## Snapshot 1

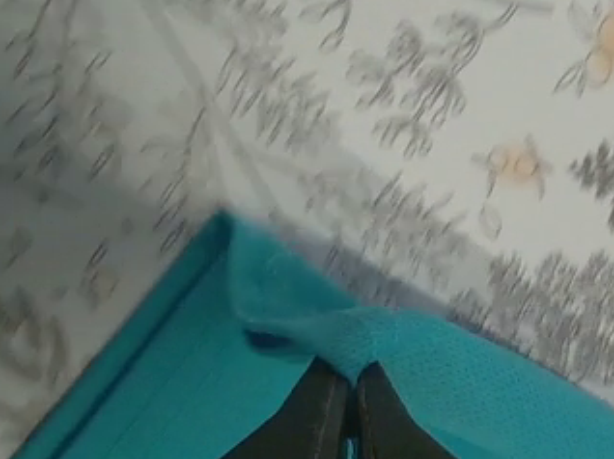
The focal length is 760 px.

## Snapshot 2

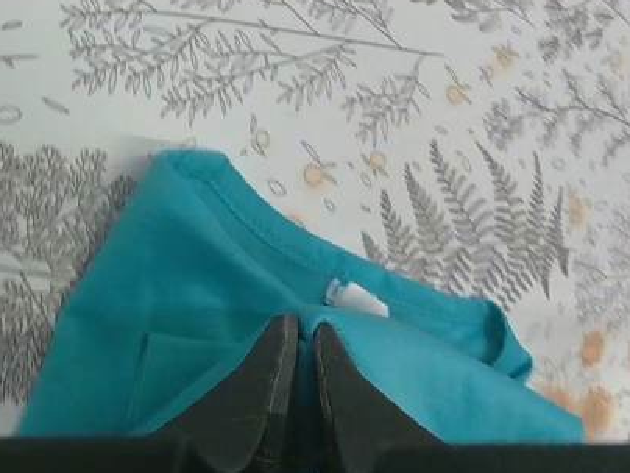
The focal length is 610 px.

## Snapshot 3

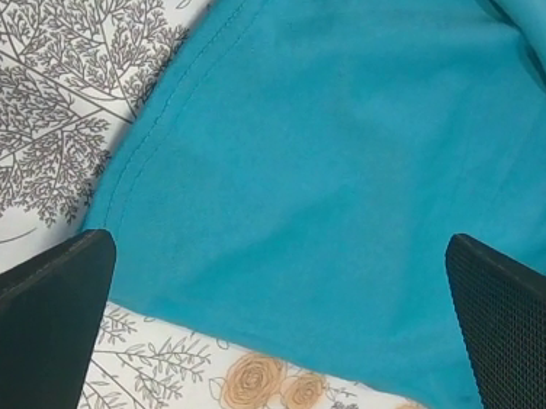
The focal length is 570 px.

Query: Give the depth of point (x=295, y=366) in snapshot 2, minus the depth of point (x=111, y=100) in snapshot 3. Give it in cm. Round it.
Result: -10 centimetres
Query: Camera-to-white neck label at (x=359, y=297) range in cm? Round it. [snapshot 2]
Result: about 25 centimetres
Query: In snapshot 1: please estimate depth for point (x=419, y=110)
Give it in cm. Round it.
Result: about 19 centimetres
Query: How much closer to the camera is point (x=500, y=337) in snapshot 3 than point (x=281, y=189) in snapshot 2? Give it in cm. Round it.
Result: 13 centimetres
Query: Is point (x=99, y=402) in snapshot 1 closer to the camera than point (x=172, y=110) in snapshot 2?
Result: yep
